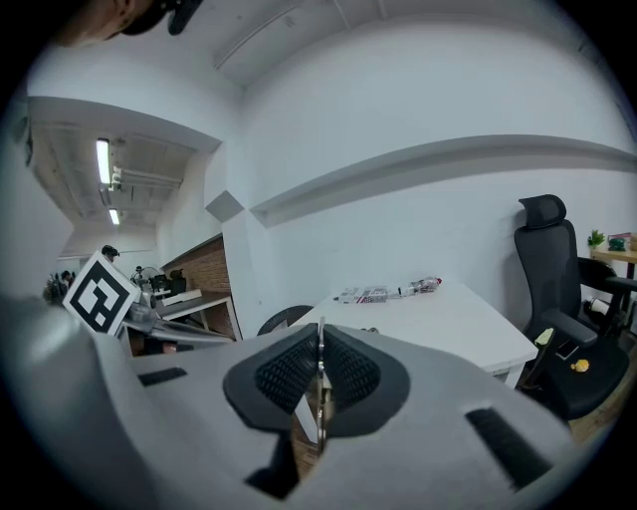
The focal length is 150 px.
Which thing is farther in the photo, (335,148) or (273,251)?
(273,251)

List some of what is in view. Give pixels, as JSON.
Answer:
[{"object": "strip", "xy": [321, 369]}]

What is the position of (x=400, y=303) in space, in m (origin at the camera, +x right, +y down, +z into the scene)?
(0.380, 0.239, 0.636)

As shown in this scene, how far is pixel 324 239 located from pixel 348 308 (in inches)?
18.61

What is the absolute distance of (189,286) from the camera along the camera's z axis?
7.801ft

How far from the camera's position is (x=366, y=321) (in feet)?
1.811

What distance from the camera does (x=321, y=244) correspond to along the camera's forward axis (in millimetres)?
1010

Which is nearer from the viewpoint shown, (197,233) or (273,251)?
(273,251)

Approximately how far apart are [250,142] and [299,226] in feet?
2.935

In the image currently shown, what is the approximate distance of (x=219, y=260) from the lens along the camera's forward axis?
1706 millimetres

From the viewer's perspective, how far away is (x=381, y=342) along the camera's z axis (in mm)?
76

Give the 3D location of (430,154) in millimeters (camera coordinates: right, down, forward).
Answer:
(611, -538, 630)

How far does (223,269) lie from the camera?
1677 mm

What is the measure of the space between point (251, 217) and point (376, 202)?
93.1 cm

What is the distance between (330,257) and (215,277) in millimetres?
1725

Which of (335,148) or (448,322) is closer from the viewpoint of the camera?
(448,322)

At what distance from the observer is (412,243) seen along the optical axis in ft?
2.472

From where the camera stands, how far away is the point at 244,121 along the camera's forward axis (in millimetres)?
1119
